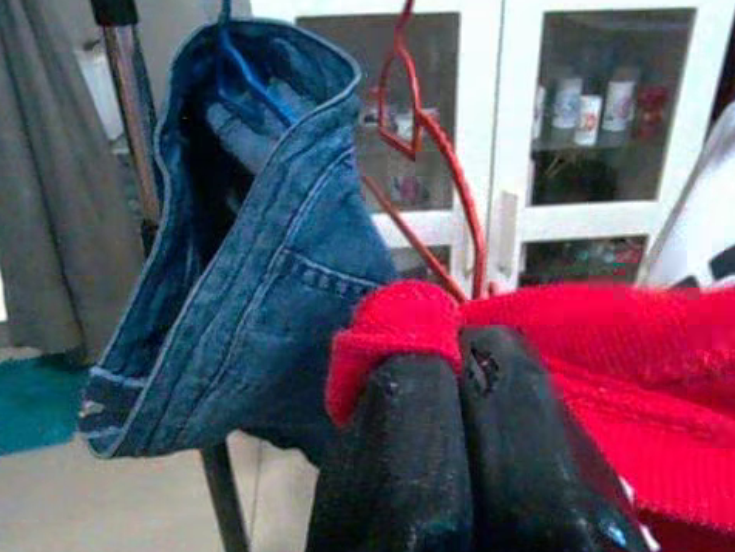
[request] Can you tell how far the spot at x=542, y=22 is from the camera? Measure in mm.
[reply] around 908 mm
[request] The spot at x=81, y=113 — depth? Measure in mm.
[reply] around 1126 mm
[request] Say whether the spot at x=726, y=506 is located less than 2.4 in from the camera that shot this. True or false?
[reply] false
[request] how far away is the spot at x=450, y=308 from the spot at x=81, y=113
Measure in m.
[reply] around 1.191 m
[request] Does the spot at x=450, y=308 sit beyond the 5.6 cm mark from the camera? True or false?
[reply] true
